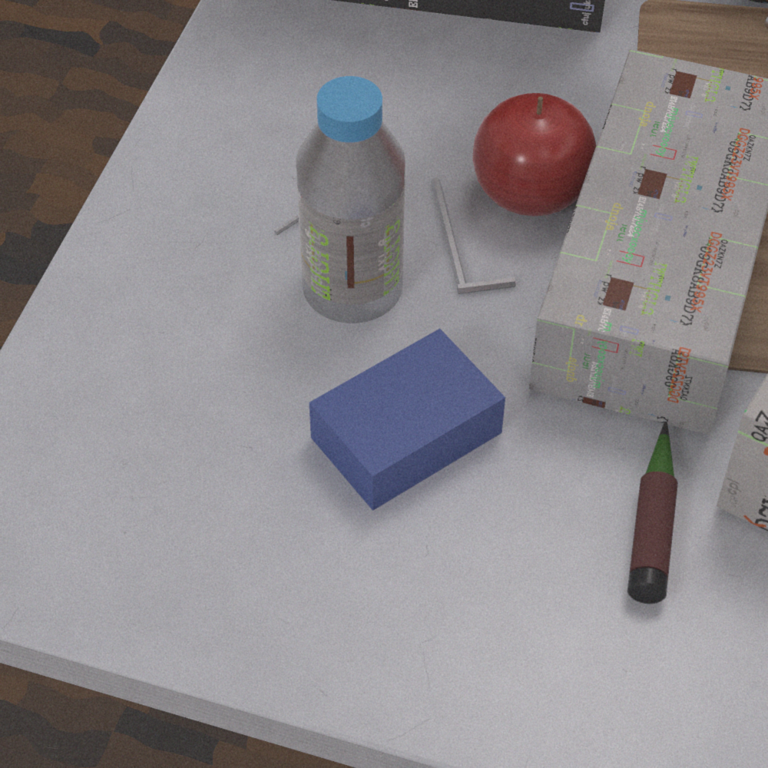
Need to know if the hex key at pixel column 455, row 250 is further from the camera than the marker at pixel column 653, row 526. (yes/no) Yes
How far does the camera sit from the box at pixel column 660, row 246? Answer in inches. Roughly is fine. I'd say 32 inches.
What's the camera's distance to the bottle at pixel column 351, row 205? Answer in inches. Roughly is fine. I'd estimate 31 inches.
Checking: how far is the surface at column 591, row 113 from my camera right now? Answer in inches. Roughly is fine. Depth: 38 inches.
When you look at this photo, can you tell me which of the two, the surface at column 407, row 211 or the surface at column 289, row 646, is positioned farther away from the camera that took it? The surface at column 407, row 211 is the farther one.
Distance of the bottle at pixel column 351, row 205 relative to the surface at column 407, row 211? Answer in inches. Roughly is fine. Looks like 5 inches.
